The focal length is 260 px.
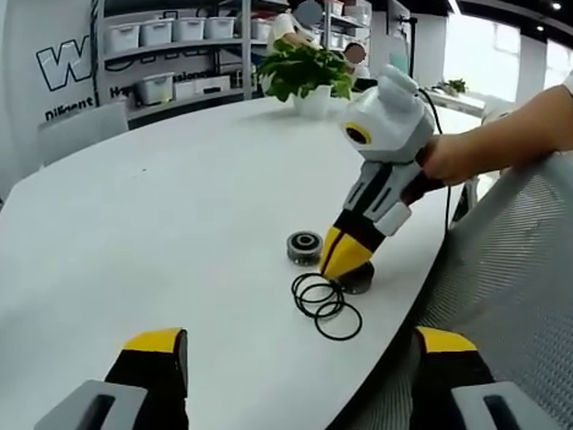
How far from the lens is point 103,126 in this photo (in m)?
0.94

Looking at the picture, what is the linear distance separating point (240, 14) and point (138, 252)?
9.700 ft

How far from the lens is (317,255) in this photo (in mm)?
285

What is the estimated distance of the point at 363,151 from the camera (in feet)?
0.80

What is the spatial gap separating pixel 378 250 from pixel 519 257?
0.17 m

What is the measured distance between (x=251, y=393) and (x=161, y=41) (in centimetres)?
244.0

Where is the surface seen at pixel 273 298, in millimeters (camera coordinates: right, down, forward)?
(-14, 83, 250)

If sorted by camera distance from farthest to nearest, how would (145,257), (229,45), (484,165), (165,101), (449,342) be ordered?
(229,45), (165,101), (145,257), (484,165), (449,342)

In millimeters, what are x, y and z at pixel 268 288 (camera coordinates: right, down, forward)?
(-19, 76, 261)

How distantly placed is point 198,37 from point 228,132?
6.188 ft

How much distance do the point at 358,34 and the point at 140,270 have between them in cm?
526.4

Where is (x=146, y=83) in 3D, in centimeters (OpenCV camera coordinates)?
(-129.4, -116.8, 188.2)

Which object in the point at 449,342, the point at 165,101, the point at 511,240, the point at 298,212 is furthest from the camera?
the point at 165,101

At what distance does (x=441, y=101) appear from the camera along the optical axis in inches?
117.09

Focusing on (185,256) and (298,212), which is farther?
(298,212)

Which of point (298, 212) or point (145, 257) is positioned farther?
point (298, 212)

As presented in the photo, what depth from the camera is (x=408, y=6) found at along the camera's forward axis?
12.648ft

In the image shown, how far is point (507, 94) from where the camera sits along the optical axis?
133.51 inches

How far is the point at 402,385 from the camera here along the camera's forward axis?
0.17m

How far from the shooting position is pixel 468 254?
0.841 feet

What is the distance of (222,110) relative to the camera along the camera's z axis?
3.693ft

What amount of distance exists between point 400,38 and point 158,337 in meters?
2.45

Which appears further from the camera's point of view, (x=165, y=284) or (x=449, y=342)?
(x=165, y=284)
